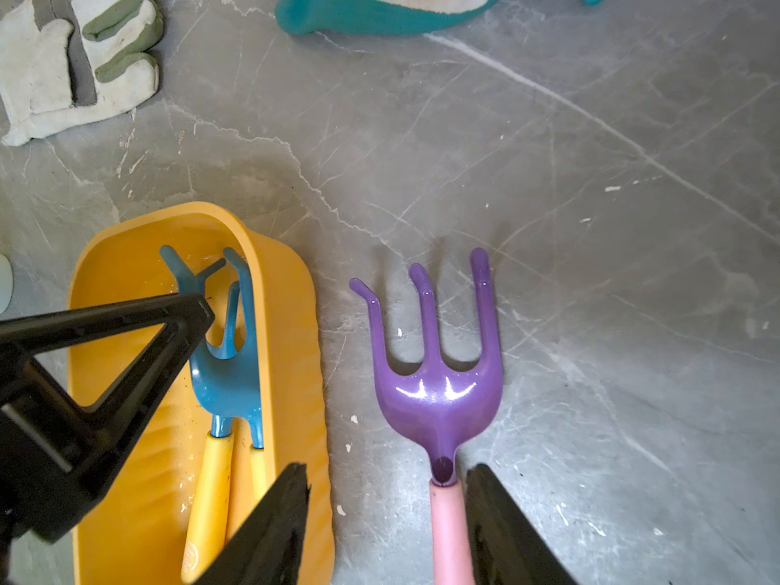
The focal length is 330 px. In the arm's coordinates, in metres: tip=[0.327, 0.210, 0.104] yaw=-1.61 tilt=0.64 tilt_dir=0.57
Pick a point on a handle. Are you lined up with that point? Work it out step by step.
Handle: at (213, 490)
Going straight down, the gripper lands at: (446, 404)
Error right in the picture ≈ -0.158 m
Error up in the picture ≈ -0.070 m
Picture right, in the arm's axes = (cos(yaw), sin(yaw)) = (cos(-1.61), sin(-1.61)) = (-0.039, -0.999)
Picture up, in the arm's axes = (-sin(yaw), cos(yaw)) = (0.999, -0.039)
Move = error right × picture right + error up × picture up = -0.158 × (-0.039, -0.999) + (-0.070) × (0.999, -0.039) = (-0.064, 0.161) m
Goal = tip + move = (0.327, 0.210) + (-0.064, 0.161) = (0.263, 0.371) m
Length of the move = √((-0.064)² + 0.161²) = 0.173 m
Lined up (within 0.02 m)? 0.173 ≥ 0.02, so no
